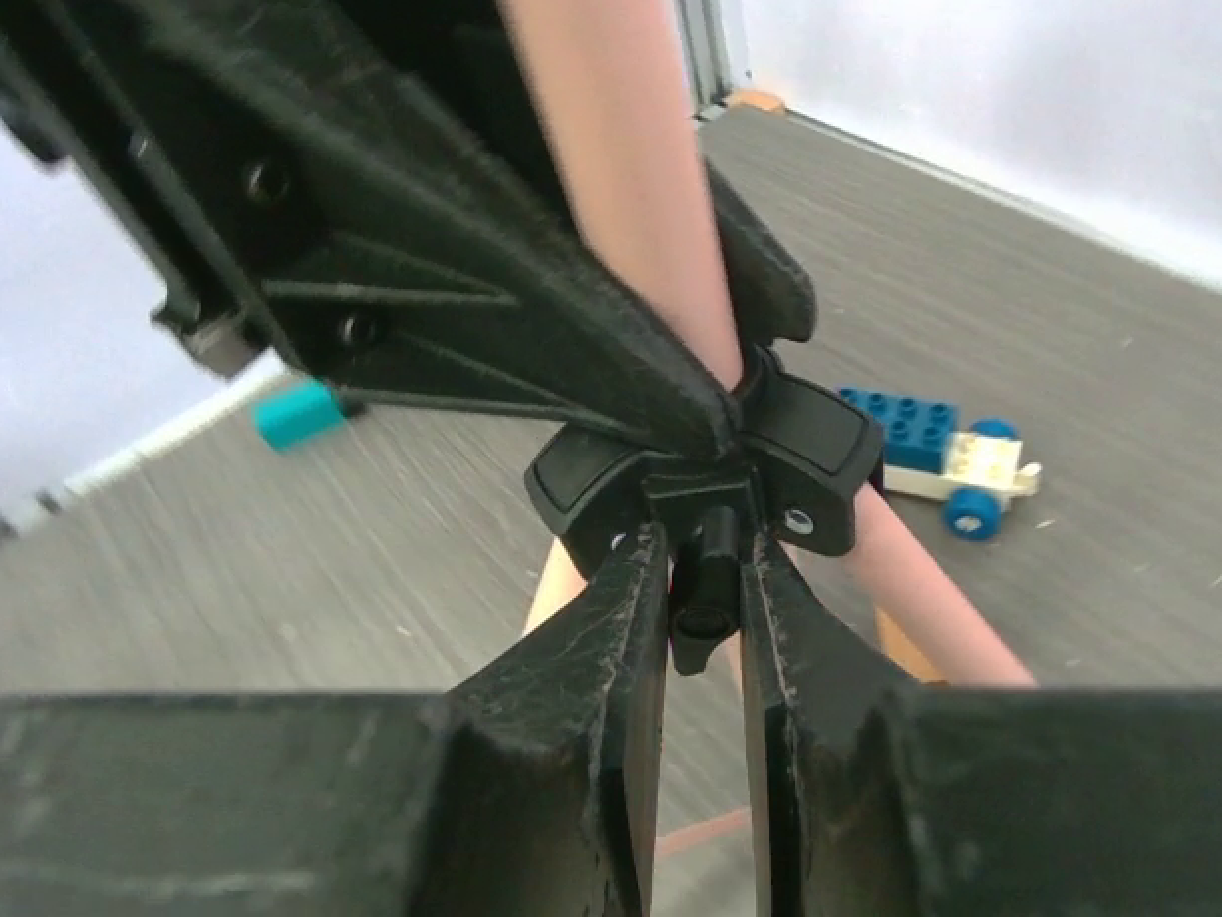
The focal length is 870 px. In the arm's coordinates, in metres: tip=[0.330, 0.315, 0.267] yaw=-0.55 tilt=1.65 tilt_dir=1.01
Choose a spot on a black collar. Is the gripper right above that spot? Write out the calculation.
Black collar: pixel (812, 447)
Where the gripper would land: (701, 553)
Gap right in the image ≈ 0.021 m
Gap up in the image ≈ 0.007 m
Image right, in the arm's axes = (cos(yaw), sin(yaw)) = (cos(-0.55), sin(-0.55)) = (0.853, -0.523)
Image up, in the arm's axes = (-sin(yaw), cos(yaw)) = (0.523, 0.853)
Move = gap right × image right + gap up × image up = 0.021 × (0.853, -0.523) + 0.007 × (0.523, 0.853) = (0.022, -0.005) m
Goal = tip + move = (0.330, 0.315) + (0.022, -0.005) = (0.352, 0.310) m
Distance to move = √(0.022² + (-0.005)²) = 0.023 m
Lined up (within 0.02 m)? 0.023 ≥ 0.02, so no
